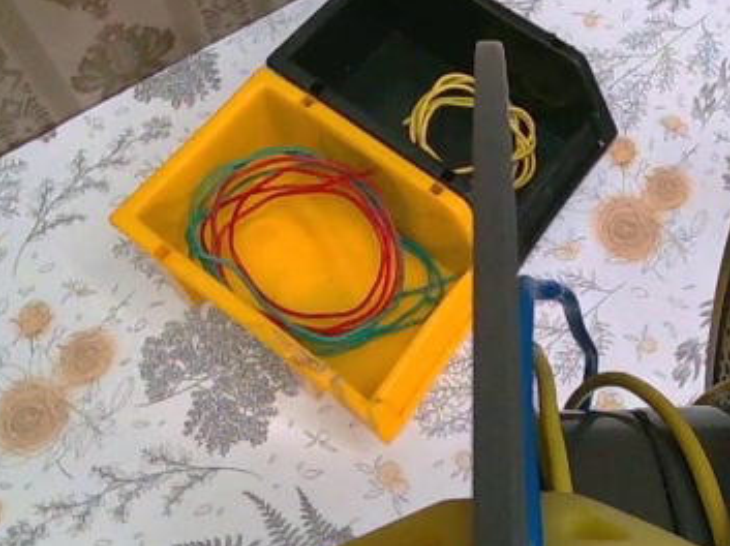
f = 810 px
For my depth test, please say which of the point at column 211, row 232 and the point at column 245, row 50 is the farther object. The point at column 245, row 50.
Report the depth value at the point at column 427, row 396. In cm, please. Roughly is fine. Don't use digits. Forty-seven centimetres.
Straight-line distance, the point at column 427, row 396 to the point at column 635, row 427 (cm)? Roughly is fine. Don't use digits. Thirty-five centimetres.
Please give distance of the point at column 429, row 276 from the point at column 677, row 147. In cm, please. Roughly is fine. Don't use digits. Twenty centimetres.
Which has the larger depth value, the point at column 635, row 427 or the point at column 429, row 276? The point at column 429, row 276.
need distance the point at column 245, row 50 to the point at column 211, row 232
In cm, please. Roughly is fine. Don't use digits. Fifteen centimetres.
